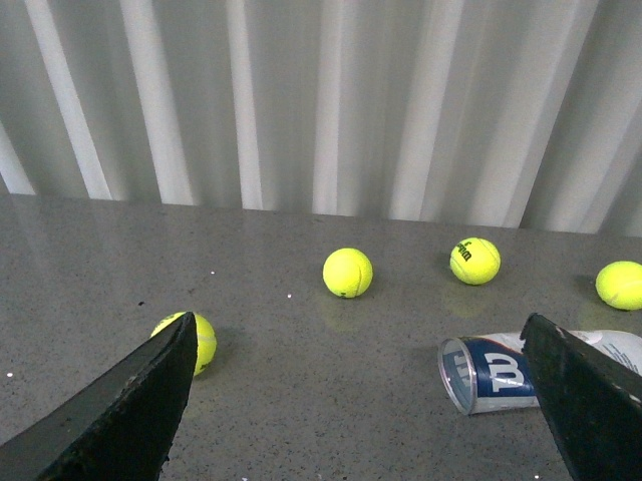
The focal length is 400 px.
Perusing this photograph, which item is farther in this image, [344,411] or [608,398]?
[344,411]

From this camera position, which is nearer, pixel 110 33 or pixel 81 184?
pixel 110 33

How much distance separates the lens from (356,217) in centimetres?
76.3

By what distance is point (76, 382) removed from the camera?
41.2 centimetres

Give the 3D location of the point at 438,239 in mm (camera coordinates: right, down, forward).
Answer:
(210, -11, 710)

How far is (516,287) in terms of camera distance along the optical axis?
0.599m

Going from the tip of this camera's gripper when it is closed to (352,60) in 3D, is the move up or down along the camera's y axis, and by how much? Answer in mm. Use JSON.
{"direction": "up", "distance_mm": 308}

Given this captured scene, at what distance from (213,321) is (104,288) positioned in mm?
171

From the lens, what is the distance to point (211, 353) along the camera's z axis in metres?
0.428

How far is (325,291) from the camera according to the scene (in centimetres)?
56.6

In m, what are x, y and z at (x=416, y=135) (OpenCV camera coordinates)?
(0.162, -0.187, 0.675)

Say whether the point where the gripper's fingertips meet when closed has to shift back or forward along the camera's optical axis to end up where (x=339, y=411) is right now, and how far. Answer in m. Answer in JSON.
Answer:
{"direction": "forward", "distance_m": 0.298}

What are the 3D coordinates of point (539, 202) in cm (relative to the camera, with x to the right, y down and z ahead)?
(41.7, -8.3, 75.9)

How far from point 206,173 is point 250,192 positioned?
96 millimetres

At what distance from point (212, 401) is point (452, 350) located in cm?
25.6

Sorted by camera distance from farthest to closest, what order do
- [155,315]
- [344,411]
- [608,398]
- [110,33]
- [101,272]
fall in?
[110,33]
[101,272]
[155,315]
[344,411]
[608,398]

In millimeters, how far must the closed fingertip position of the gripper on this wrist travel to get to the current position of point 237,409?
338

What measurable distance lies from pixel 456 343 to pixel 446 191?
392mm

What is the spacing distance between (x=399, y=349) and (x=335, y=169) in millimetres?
357

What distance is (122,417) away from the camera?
0.069 m

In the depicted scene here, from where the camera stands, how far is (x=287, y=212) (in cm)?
76.4

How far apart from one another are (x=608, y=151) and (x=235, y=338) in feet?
2.152

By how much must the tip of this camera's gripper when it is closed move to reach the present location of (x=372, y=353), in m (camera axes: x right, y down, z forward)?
(0.052, 0.104, 0.368)

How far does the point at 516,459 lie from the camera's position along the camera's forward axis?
36.5 cm

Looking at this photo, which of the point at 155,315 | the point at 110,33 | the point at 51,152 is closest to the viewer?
the point at 155,315

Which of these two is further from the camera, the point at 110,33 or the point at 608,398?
the point at 110,33

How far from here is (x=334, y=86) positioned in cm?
63.8
